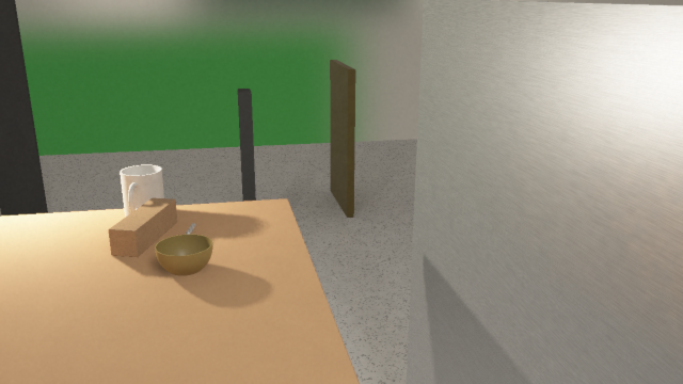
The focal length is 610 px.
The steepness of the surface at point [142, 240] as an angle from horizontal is 90°.
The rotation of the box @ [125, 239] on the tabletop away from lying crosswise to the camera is 82°.
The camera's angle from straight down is 72°.
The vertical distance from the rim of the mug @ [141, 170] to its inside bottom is 9.4 cm.
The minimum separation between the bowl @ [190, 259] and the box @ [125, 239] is 5.8 cm.
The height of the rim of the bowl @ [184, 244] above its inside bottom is 3.6 cm.
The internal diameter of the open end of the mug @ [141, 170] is 7.7 cm.
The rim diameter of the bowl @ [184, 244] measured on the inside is 9.1 cm.
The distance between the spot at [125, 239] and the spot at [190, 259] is 16.2 cm.
